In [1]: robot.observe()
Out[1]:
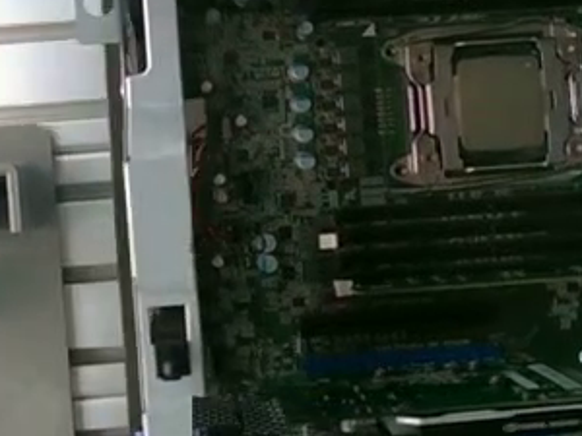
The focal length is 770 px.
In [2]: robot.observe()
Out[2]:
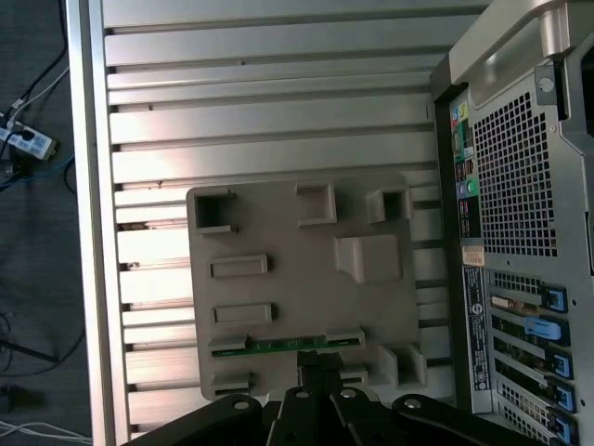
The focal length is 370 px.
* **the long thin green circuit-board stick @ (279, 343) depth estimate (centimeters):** 35
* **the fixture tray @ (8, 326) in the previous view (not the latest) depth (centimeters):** 36
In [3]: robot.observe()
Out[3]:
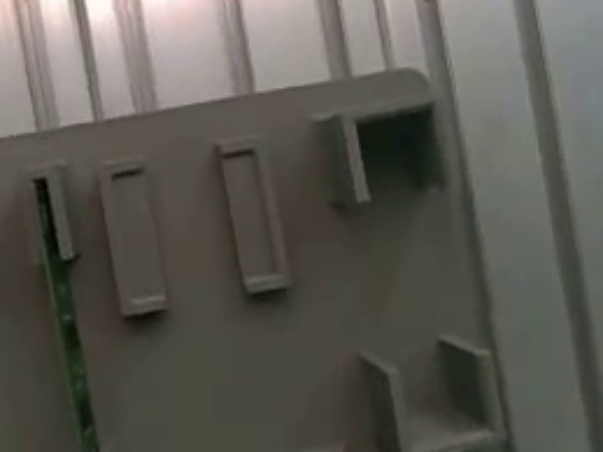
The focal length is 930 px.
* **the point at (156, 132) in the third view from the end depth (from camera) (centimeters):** 21
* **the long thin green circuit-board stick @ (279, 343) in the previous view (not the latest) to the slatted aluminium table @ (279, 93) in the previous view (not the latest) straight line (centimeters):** 25
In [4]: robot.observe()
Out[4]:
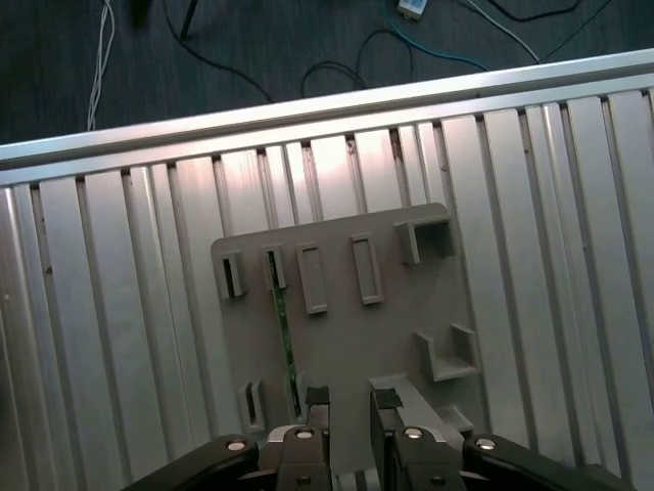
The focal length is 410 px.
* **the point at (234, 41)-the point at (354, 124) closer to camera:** point at (354, 124)
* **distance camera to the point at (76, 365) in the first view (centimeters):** 37
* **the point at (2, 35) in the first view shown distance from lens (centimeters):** 35
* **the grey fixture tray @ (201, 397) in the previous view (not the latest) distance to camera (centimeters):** 36
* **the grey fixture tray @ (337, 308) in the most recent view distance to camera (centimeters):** 35
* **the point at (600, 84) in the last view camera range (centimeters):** 37
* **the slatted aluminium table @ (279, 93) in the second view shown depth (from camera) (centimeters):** 37
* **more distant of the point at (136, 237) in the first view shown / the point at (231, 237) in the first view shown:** point at (231, 237) in the first view shown
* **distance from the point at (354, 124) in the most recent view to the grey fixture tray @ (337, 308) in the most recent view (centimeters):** 16
